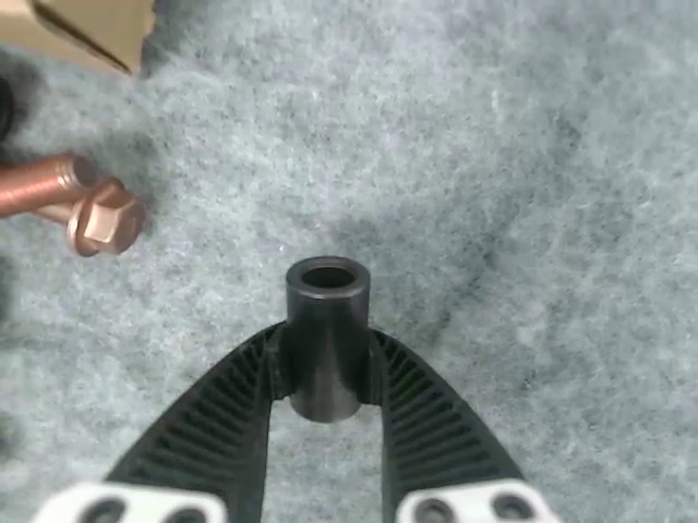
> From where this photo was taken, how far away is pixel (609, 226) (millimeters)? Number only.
135
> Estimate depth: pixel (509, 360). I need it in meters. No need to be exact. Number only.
0.14
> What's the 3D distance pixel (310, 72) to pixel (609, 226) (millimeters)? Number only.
90
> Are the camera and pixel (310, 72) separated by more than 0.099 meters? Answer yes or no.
Yes
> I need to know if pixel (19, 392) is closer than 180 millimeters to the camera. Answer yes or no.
Yes
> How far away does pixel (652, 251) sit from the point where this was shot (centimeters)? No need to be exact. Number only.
14
